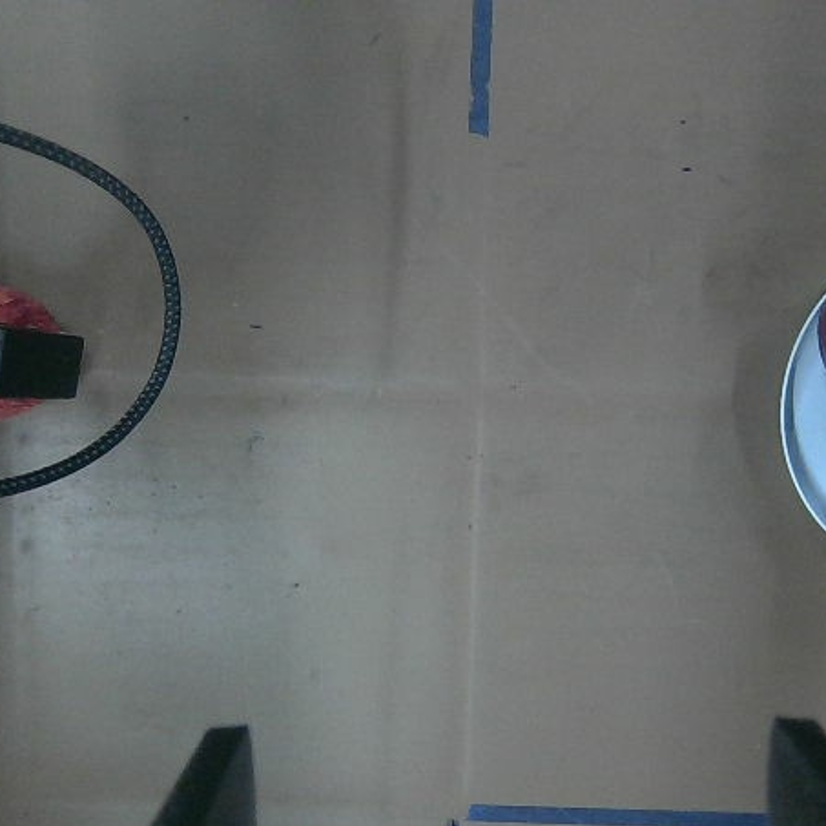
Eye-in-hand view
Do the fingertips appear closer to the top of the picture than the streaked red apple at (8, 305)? no
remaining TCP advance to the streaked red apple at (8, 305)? 25.8 cm
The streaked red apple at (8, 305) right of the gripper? no
